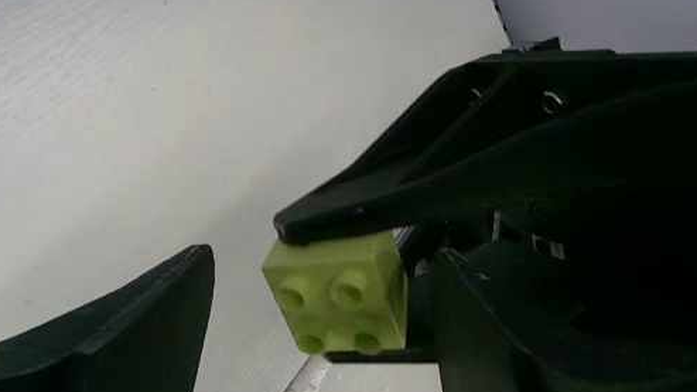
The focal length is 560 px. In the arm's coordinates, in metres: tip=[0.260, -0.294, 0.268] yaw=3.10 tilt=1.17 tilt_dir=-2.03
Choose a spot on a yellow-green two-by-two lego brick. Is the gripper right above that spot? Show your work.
Yellow-green two-by-two lego brick: pixel (335, 297)
Spot straight below the gripper: (317, 258)
Offset right in the picture: about -0.004 m
Offset up in the picture: about -0.009 m
Picture right, in the arm's axes = (cos(yaw), sin(yaw)) = (cos(3.10), sin(3.10)) = (-0.999, 0.042)
Picture up, in the arm's axes = (-sin(yaw), cos(yaw)) = (-0.042, -0.999)
Move = offset right * picture right + offset up * picture up = -0.004 * (-0.999, 0.042) + (-0.009) * (-0.042, -0.999) = (0.004, 0.009) m
Target = tip + move = (0.260, -0.294) + (0.004, 0.009) = (0.264, -0.285) m
Length of the move = sqrt(0.004^2 + 0.009^2) = 0.010 m
Lined up (within 0.02 m)? 0.010 < 0.02, so yes
